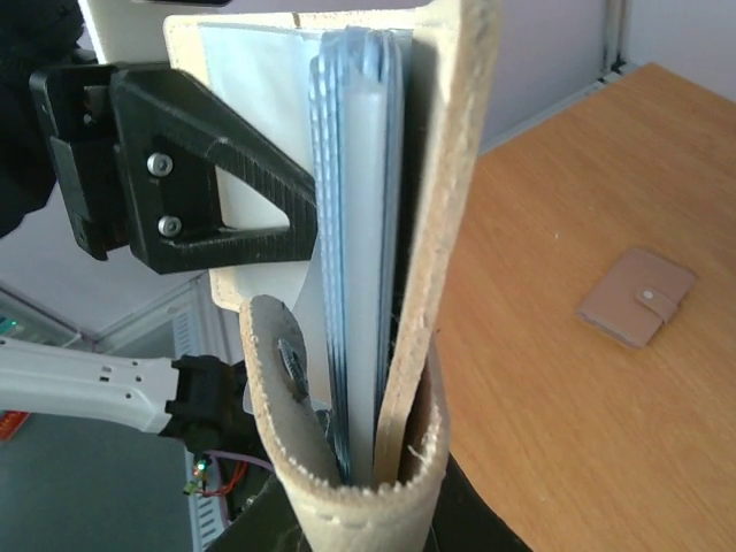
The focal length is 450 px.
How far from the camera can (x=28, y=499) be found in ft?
2.08

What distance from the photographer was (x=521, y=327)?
1.736 feet

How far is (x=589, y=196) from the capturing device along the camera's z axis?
23.57 inches

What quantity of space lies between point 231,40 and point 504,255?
1.699 feet

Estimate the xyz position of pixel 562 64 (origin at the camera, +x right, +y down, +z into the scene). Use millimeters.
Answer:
(322, -337, 728)

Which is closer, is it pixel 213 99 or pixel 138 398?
pixel 213 99

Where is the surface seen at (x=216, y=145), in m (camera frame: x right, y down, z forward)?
(-0.041, -0.035, 0.125)

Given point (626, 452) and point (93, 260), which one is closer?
point (626, 452)

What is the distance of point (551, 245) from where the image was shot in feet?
1.89

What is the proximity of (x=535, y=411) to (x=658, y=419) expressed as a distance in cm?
11.1

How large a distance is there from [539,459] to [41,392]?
18.32 inches

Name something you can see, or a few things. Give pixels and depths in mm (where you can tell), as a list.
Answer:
- small mauve-brown pouch (636, 299): 481 mm
- snap strap (281, 380)

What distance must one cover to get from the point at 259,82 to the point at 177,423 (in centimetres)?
41.3

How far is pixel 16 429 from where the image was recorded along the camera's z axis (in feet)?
2.36

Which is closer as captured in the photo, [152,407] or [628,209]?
[152,407]

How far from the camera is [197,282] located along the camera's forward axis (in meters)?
0.77

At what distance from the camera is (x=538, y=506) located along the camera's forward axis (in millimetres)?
422

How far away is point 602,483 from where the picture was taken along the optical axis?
41.5 centimetres
